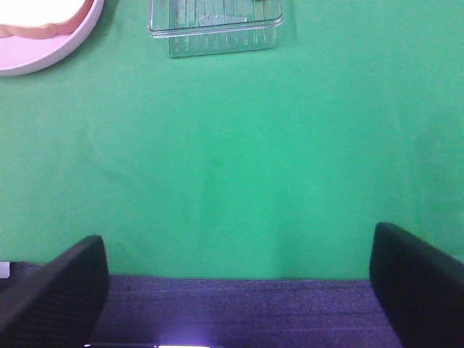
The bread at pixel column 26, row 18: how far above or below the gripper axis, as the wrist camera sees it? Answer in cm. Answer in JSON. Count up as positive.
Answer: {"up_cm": 8}
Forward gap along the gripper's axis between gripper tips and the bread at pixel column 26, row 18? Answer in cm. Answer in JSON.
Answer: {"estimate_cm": 33}
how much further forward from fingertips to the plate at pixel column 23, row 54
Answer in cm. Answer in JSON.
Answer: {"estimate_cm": 33}
